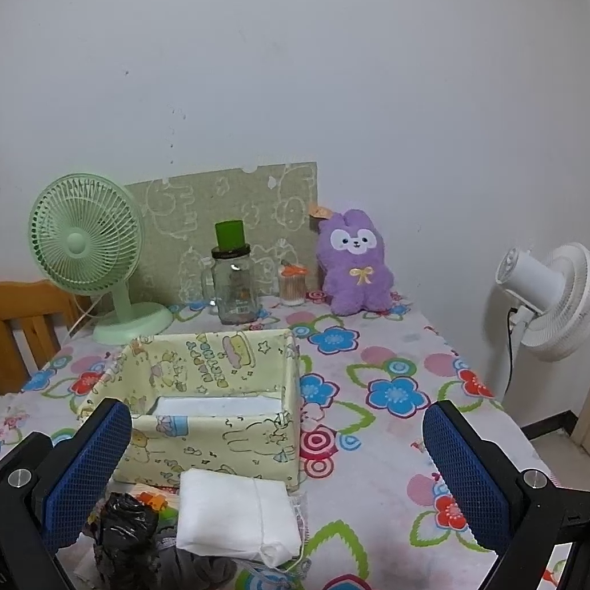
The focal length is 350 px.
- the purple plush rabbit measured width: 12 cm
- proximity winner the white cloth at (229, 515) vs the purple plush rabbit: The white cloth
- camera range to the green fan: 49 cm
